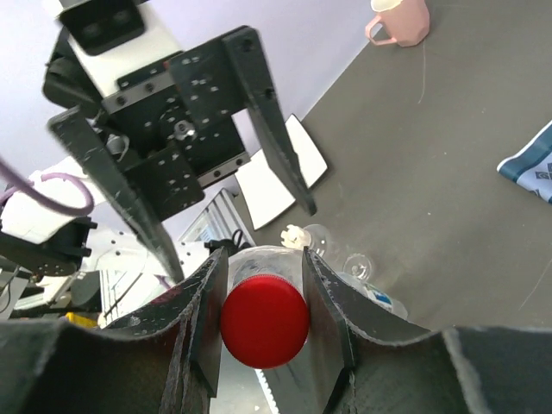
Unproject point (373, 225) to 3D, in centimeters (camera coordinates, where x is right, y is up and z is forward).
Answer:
(16.8, -2.7, 58.5)

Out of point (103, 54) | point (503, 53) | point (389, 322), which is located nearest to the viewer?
point (389, 322)

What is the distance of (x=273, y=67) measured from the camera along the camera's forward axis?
76.8 cm

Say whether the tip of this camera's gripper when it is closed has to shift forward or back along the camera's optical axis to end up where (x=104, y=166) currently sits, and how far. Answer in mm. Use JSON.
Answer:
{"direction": "forward", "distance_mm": 52}

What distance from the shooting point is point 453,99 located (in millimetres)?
575

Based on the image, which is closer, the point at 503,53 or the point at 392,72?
the point at 503,53

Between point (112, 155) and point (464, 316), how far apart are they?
0.458 meters

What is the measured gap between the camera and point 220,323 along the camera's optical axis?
10.9 centimetres

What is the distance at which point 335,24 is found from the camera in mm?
771

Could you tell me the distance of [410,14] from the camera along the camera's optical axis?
0.611 m

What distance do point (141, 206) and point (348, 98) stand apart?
638 mm

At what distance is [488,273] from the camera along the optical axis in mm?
445

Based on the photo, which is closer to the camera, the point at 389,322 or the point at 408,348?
the point at 408,348

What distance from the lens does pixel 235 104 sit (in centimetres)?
23.7

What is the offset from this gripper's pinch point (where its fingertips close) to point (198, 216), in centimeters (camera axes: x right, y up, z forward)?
(-20.8, 0.3, 78.2)

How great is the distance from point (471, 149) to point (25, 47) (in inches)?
29.77

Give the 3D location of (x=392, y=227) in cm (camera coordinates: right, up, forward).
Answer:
(19.4, -2.9, 56.0)

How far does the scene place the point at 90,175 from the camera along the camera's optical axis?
0.656ft

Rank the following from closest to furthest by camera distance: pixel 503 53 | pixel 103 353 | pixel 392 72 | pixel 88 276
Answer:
pixel 103 353 → pixel 503 53 → pixel 392 72 → pixel 88 276

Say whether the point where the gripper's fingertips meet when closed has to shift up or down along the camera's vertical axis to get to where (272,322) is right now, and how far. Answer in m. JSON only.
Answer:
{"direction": "down", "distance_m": 0.018}

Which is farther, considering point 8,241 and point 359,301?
point 8,241

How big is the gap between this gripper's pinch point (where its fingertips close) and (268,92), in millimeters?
120

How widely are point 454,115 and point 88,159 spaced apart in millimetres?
563

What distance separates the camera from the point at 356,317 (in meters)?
0.078

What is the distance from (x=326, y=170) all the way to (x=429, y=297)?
1.062ft

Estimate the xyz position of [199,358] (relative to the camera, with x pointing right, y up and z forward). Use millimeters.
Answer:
(-18, -35, 80)

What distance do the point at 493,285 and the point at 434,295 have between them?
0.249 ft
